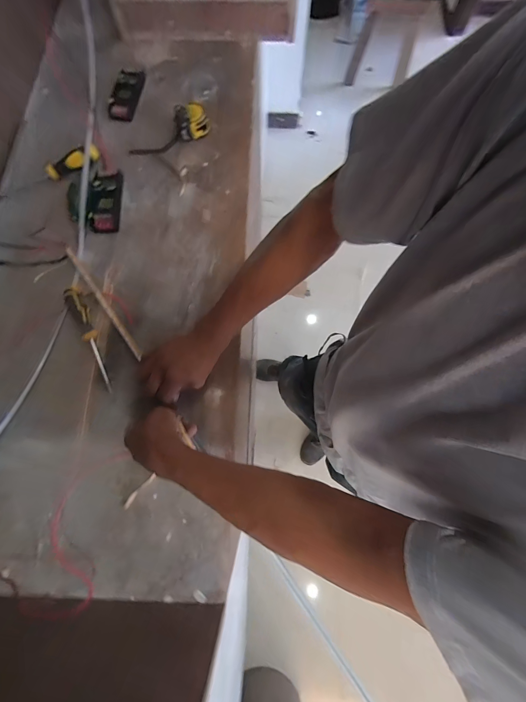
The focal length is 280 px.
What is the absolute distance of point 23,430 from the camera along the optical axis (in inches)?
18.59

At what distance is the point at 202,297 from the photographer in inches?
20.54

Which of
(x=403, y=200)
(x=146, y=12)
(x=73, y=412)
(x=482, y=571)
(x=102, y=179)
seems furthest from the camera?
(x=146, y=12)

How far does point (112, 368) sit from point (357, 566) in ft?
1.483

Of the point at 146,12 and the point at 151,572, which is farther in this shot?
the point at 146,12

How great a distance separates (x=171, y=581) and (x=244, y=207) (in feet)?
2.203

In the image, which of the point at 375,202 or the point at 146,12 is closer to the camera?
the point at 375,202

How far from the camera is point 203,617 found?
1.230 feet

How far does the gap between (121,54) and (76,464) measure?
3.123ft

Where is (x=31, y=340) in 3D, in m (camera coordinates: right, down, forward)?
(-0.450, -0.021, 0.537)

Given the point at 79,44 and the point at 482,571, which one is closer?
the point at 482,571

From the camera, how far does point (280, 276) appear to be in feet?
1.267

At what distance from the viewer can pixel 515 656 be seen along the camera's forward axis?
152 millimetres

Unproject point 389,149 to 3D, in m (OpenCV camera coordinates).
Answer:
(0.102, -0.164, 0.224)

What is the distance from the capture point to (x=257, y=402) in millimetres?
1343

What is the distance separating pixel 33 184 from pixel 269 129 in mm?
1625

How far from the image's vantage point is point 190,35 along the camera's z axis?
2.245 ft

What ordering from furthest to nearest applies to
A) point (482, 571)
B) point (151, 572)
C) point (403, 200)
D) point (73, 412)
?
point (73, 412)
point (151, 572)
point (403, 200)
point (482, 571)

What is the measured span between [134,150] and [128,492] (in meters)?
0.694

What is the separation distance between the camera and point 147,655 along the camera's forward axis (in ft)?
0.995

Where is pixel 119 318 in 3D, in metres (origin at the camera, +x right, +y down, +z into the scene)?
(-0.266, -0.059, 0.511)

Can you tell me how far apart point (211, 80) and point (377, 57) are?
169.7cm

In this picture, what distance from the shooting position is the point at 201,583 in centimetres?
41.1
